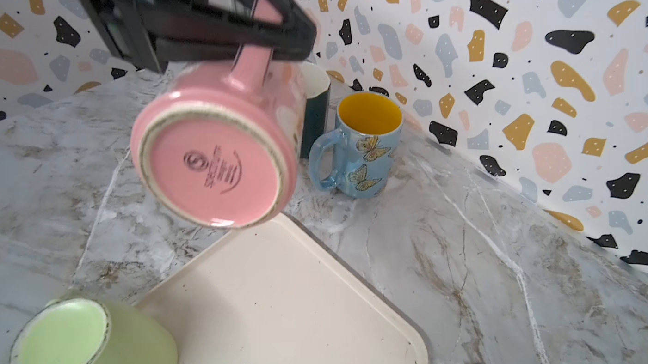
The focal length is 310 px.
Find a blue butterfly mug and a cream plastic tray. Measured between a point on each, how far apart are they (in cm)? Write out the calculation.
Blue butterfly mug: pixel (365, 138), depth ≈ 36.5 cm
Cream plastic tray: pixel (266, 305), depth ≈ 34.5 cm
Offset across the image ≈ 20.9 cm
Depth offset = 36.5 - 34.5 = 2.0 cm
Total distance = √(offset across the image² + depth offset²) = √(20.9² + 2.0²) = 21.0 cm
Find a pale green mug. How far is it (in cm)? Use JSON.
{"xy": [93, 355], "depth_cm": 21.1}
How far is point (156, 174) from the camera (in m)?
0.170
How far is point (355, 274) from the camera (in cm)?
38.4
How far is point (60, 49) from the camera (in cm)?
52.2
